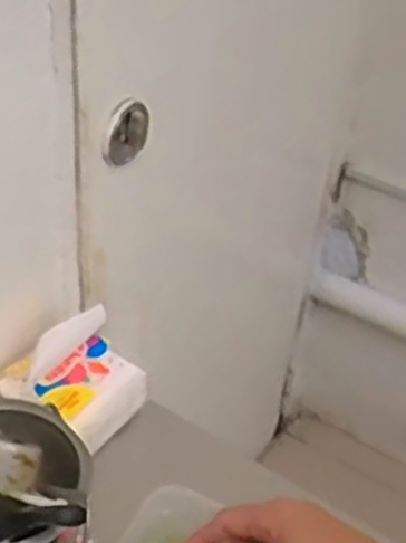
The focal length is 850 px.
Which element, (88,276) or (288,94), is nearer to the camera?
(88,276)

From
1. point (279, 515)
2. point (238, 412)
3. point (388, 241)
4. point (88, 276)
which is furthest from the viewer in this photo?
point (238, 412)

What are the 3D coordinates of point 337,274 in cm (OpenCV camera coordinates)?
(23.6, 0.5, 152.9)

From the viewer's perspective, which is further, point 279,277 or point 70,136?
point 279,277

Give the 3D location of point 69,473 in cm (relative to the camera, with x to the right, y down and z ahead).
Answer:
(-10.1, 15.3, 63.8)

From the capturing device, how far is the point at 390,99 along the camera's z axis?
1.234 m

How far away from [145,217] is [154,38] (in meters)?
0.317

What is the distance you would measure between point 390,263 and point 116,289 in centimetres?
49.0

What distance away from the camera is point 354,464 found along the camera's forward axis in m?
1.814

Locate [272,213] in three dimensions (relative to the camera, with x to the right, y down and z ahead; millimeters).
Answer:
(119, -98, 1484)

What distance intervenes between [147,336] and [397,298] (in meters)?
0.458

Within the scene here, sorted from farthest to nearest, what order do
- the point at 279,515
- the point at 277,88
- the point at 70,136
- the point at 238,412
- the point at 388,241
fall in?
the point at 238,412 → the point at 388,241 → the point at 277,88 → the point at 70,136 → the point at 279,515

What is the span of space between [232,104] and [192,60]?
3.72 inches

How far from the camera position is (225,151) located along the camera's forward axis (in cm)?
143.6

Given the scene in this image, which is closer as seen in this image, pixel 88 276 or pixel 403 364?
pixel 88 276

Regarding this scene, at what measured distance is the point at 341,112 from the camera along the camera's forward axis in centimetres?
130.5

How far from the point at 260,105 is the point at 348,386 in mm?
625

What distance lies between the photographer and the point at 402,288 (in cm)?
153.5

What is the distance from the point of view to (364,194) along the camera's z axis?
144.9 cm

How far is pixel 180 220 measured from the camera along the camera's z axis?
1518mm

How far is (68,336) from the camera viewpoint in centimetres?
74.2

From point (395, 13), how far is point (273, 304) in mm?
635

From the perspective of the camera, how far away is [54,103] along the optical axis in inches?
27.12
